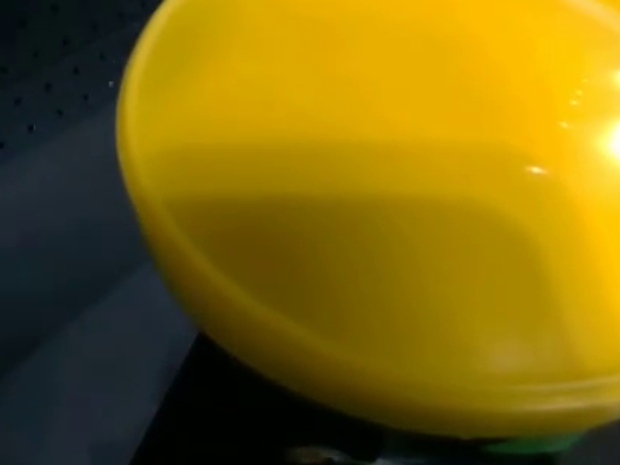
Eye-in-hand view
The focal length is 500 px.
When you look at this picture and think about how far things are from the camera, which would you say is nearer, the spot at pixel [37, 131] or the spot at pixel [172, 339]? the spot at pixel [172, 339]
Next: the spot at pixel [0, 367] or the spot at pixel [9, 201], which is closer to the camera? the spot at pixel [0, 367]
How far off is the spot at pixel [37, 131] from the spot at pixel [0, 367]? roughly 19.4cm
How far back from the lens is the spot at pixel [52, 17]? roughly 37.6cm
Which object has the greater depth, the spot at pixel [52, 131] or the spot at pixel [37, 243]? the spot at pixel [52, 131]
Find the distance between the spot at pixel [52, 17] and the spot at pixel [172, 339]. roughly 25.2cm
